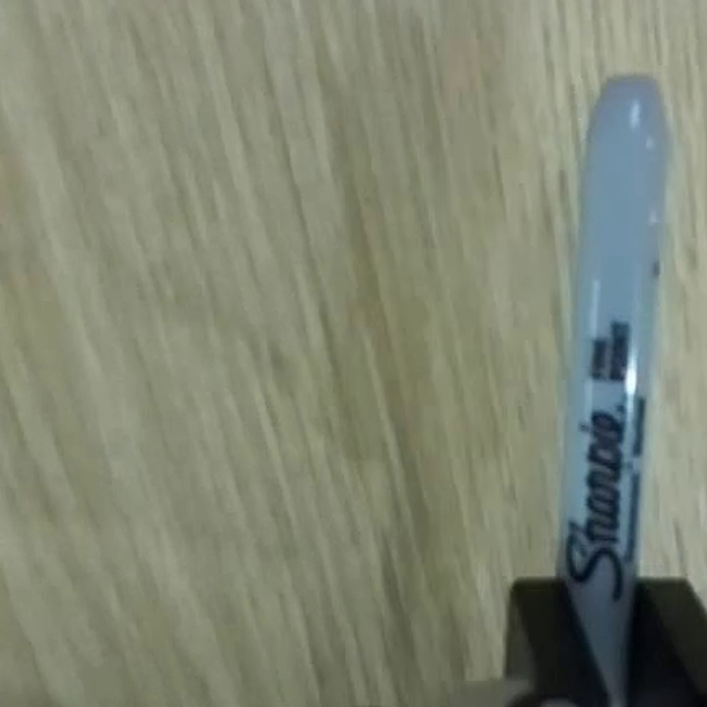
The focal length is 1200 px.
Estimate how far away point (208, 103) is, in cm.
17.6
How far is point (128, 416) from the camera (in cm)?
19.4
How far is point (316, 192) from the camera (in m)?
0.181
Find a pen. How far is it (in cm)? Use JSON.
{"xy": [616, 310], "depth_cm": 15.3}
